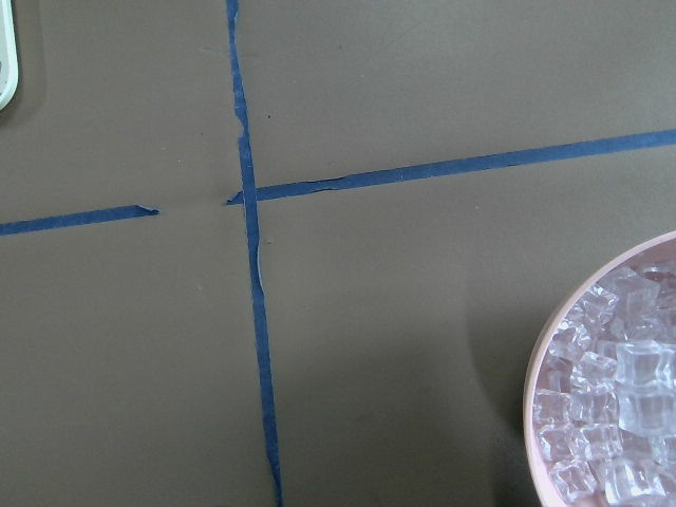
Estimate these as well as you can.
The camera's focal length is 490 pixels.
**I need to know which of the point at (575, 463) and the point at (599, 262) is farther from the camera.**
The point at (599, 262)

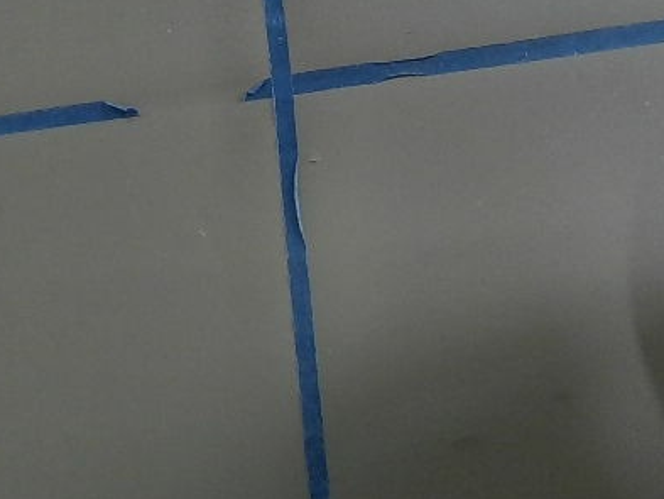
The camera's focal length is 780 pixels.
**I need to know which of the point at (27, 276) and the point at (624, 450) is farther from the camera.**
The point at (27, 276)

